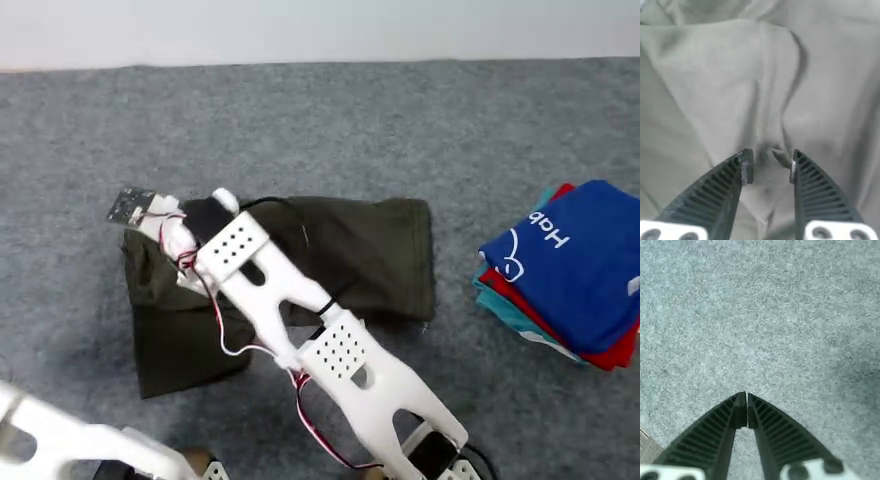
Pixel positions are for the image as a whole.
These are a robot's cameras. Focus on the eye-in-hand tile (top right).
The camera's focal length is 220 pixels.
### The spot at (652, 102) vs the spot at (700, 8), which is nearer the lens?
The spot at (700, 8).

### quick check: the spot at (700, 61) or the spot at (870, 192) closer to cam?
The spot at (700, 61).

### Find the depth of the olive shirt at (704, 75). Give it in centimetres.
14.3 centimeters.

### how far between the olive shirt at (704, 75) and the spot at (700, 61)
Give it in centimetres.
0.9 centimeters.

### Quick one: depth of the spot at (706, 219)? Give it in centimetres.
8.8 centimeters.

### distance from camera to the spot at (757, 140)? Give it in centimetres.
15.4 centimeters.

